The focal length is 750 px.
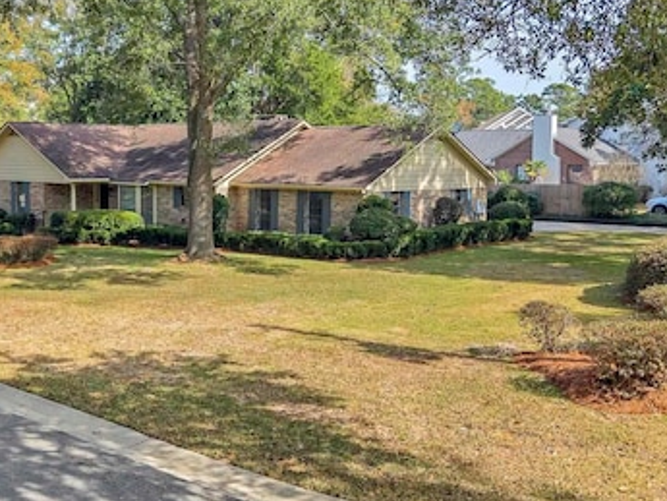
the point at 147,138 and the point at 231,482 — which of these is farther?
the point at 147,138

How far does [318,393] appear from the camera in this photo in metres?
8.90

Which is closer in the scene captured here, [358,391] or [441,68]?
[358,391]

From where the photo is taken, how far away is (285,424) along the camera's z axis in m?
7.72

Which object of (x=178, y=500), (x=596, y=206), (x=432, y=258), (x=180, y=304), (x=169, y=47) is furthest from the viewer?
(x=596, y=206)

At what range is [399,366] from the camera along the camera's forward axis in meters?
10.2

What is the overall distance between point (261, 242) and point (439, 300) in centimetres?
967

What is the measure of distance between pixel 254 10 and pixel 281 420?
38.4ft

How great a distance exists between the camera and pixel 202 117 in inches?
841

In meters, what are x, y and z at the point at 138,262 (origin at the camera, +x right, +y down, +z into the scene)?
(-5.74, 0.34, 21.62)

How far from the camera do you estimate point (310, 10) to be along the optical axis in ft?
56.8

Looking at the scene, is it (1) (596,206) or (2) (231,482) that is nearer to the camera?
(2) (231,482)

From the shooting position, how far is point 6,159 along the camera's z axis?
29876 millimetres

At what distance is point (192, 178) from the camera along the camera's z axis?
72.4 ft

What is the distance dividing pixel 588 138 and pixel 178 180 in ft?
51.7

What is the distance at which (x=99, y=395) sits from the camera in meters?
8.53

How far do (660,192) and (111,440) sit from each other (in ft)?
156

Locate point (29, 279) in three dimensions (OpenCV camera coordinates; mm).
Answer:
(-7418, 718, 17737)

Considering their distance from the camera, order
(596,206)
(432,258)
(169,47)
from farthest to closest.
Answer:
(596,206) > (432,258) > (169,47)

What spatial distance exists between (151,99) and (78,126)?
12743 mm

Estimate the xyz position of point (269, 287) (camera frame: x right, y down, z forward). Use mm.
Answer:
(-1508, 843, 17499)

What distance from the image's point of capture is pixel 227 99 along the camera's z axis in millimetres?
31510

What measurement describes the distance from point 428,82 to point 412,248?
5.70m
